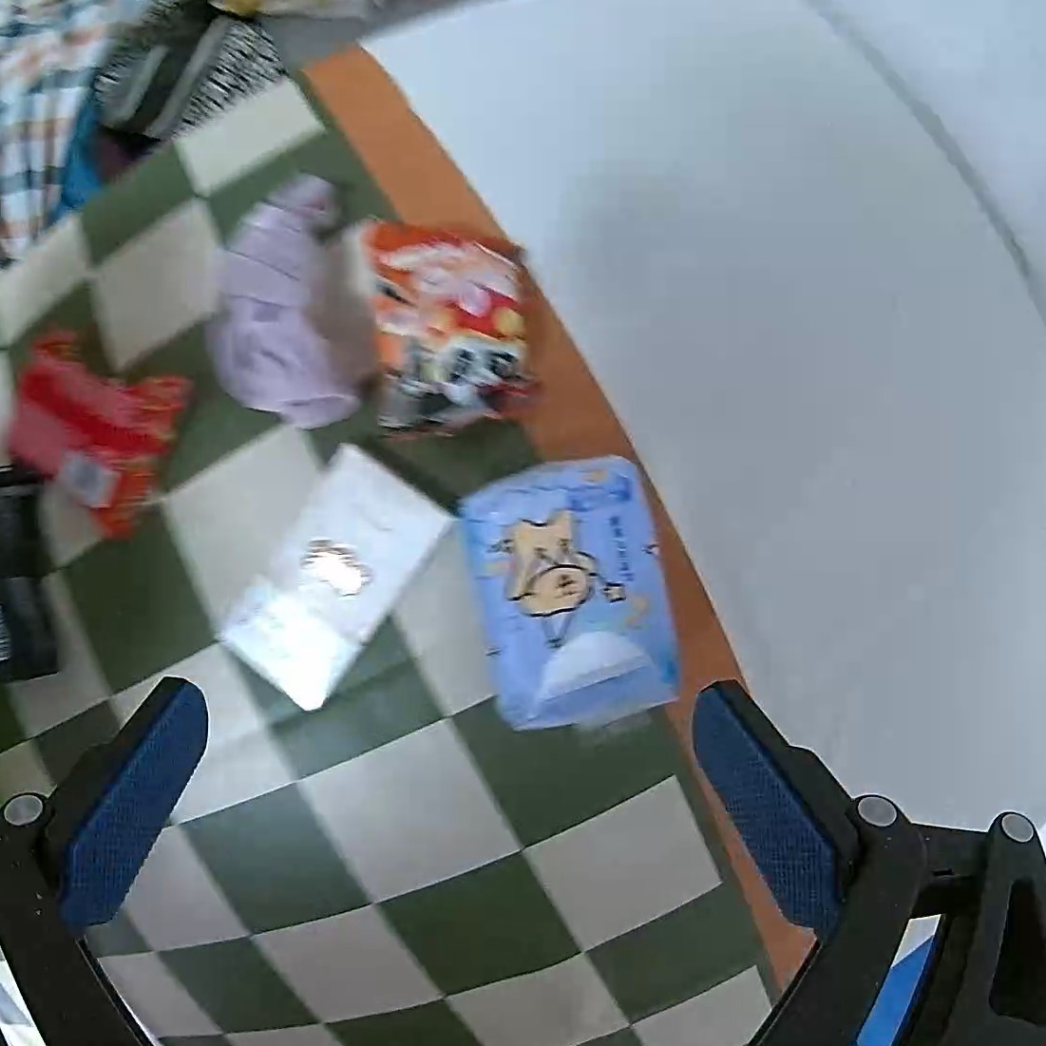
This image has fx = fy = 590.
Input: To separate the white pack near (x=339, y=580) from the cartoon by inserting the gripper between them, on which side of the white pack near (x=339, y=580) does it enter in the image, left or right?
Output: right
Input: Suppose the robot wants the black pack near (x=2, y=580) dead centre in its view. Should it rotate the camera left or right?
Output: left
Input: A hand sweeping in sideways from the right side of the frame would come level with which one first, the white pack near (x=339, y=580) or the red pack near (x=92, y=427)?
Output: the white pack
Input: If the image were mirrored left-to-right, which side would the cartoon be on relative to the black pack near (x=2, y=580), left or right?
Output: left
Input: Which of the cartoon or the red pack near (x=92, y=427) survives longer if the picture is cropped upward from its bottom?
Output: the red pack
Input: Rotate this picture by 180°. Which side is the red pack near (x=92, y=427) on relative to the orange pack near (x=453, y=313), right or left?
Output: right
